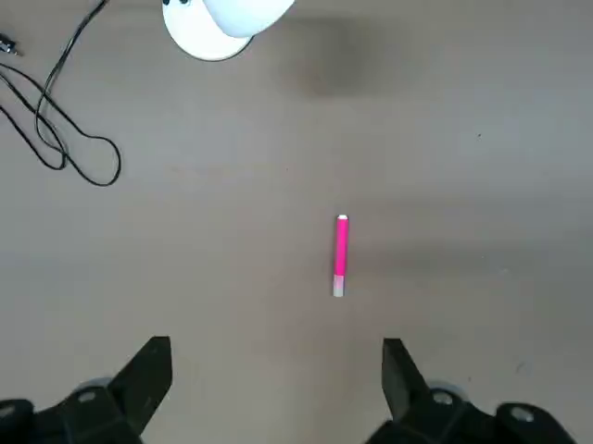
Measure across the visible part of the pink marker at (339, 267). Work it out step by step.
True size ≈ 13.3 cm
Edge pixels: (338, 296), (343, 215)
Size in pixels = √((343 - 338)² + (296 - 215)²) = 81 px
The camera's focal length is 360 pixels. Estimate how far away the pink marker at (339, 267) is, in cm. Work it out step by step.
Distance = focal length · true size / size in pixels = 360 · 13.3 / 81 = 59.1 cm
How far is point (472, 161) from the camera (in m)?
0.555
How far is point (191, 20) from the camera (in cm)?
51.8
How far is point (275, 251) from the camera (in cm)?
58.1
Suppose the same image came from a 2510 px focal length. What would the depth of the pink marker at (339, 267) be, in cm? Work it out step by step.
Distance = focal length · true size / size in pixels = 2510 · 13.3 / 81 = 412.1 cm
